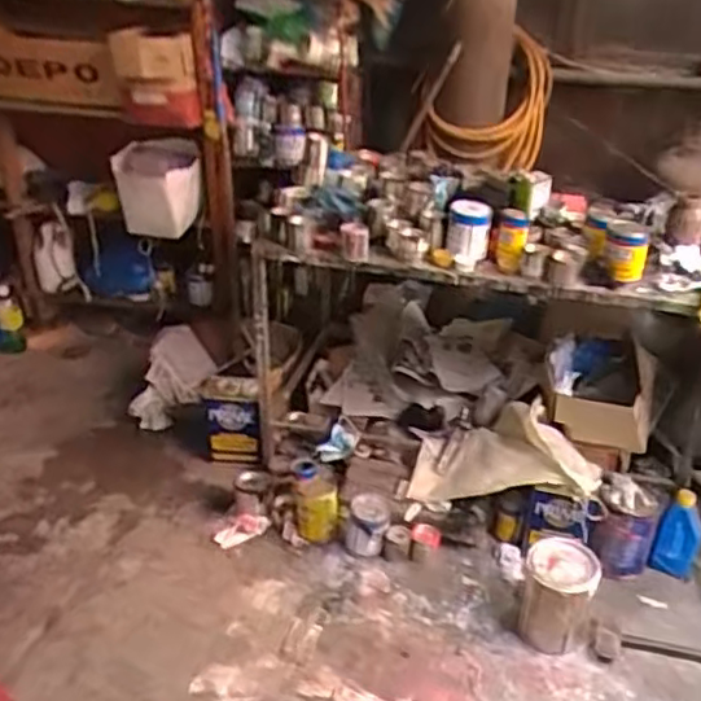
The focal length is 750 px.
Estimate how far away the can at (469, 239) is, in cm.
186.4
